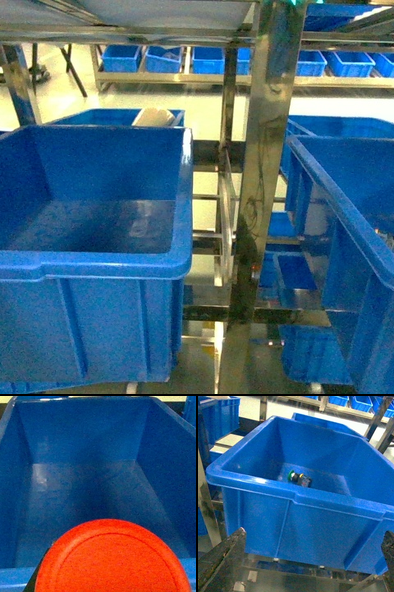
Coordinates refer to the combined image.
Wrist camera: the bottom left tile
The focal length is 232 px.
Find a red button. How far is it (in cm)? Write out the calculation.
Location: (114, 580)
Edge pixels: (36, 578), (187, 578)
Apparent size = 187 − 36 = 151 px
Actual size ≈ 4.1 cm
Distance from the camera = focal length × actual size / apparent size = 232 × 4.1 / 151 = 6.3 cm
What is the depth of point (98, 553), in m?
0.06
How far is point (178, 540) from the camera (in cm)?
43.6
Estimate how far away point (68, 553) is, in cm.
6.2
